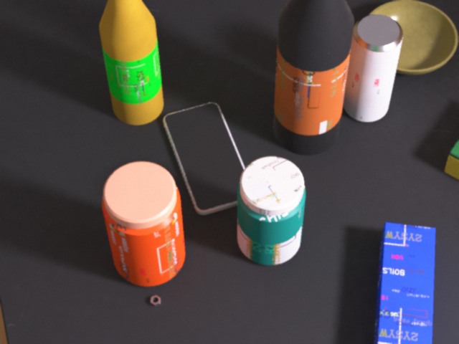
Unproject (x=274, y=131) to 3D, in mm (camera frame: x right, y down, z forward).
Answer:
(52, -47, 1153)

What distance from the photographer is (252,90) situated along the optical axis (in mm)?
1193

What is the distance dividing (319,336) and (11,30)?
0.552 m

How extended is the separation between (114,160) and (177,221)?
189 millimetres

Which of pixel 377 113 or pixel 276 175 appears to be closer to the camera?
pixel 276 175

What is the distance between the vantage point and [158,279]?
1034 millimetres

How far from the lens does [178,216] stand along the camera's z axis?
979 mm

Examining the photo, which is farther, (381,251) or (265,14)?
(265,14)

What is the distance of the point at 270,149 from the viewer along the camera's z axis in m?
1.146

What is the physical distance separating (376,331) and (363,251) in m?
0.101

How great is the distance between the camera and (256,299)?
1.041 m

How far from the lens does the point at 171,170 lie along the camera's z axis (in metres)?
1.130

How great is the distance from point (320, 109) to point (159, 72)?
0.191 m

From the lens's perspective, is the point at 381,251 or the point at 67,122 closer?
the point at 381,251

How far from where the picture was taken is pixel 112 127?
1.165 metres

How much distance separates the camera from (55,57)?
1.224 m

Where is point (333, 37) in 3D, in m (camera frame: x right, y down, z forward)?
(0.103, -0.132, 0.982)

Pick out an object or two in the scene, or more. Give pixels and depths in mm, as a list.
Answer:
- can (371, 67): 1078 mm
- phone (206, 156): 1131 mm
